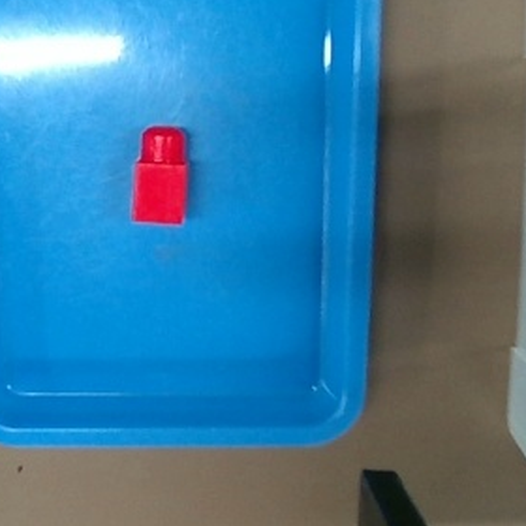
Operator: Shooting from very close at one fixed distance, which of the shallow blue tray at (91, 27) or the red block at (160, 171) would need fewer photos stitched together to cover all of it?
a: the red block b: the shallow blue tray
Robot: a
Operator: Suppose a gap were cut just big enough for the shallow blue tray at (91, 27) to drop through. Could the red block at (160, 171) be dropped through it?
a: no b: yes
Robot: b
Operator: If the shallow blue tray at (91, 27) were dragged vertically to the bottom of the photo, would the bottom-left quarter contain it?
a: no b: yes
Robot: b
